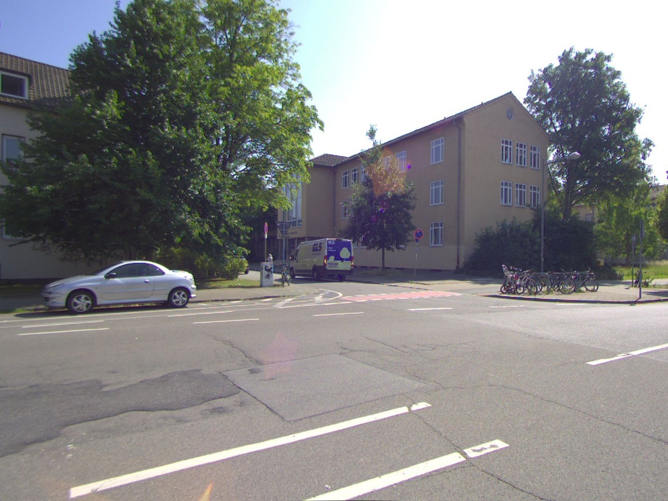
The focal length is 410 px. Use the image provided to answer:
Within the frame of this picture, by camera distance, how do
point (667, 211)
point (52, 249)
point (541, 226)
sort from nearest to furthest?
1. point (52, 249)
2. point (667, 211)
3. point (541, 226)

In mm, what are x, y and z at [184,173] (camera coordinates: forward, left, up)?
(15452, 5504, 2708)

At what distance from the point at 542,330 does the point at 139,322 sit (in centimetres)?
818

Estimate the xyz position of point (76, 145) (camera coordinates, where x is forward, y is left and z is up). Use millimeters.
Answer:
(15934, 9667, 3798)

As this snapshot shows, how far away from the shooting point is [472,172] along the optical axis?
3405 centimetres

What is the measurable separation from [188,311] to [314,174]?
42.9 m

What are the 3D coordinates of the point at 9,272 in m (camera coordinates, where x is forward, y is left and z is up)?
(18.57, 14.10, -0.91)

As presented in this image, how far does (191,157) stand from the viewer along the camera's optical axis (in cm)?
1566

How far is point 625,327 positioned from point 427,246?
1138 inches

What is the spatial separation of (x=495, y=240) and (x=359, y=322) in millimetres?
24177

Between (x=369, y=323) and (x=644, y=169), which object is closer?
(x=369, y=323)

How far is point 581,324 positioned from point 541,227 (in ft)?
79.6

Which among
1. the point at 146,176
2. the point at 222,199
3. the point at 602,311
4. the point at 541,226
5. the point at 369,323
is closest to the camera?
the point at 369,323

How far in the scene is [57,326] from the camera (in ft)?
27.3

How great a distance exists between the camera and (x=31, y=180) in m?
14.5

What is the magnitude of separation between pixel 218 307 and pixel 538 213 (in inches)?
1056

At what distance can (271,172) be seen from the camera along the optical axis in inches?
1083

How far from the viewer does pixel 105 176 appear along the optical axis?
47.7ft

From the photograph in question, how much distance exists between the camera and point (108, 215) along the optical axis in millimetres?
14427

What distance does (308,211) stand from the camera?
170ft

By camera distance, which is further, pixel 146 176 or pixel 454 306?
pixel 146 176

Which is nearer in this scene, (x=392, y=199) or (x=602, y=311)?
(x=602, y=311)

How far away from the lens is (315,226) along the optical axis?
52216 millimetres
